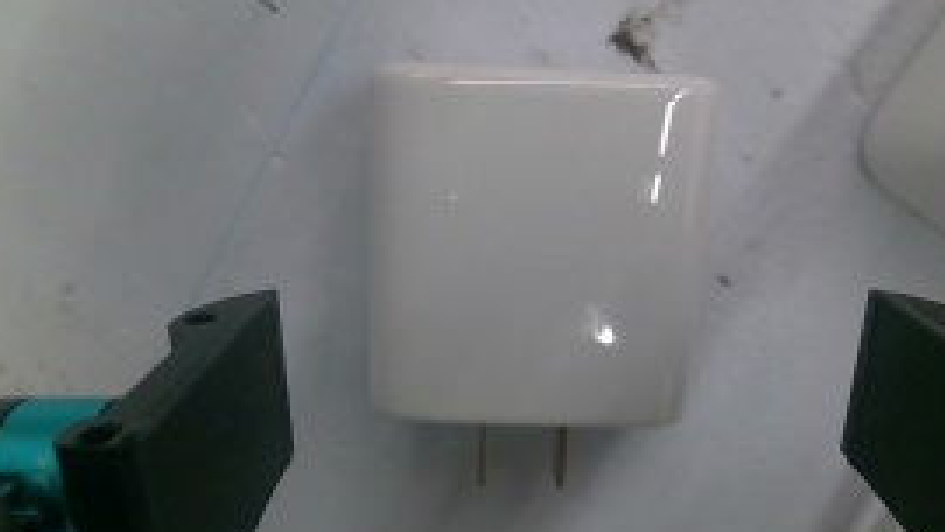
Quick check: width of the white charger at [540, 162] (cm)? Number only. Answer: 4.3
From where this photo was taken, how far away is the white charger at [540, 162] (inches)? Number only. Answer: 3.8
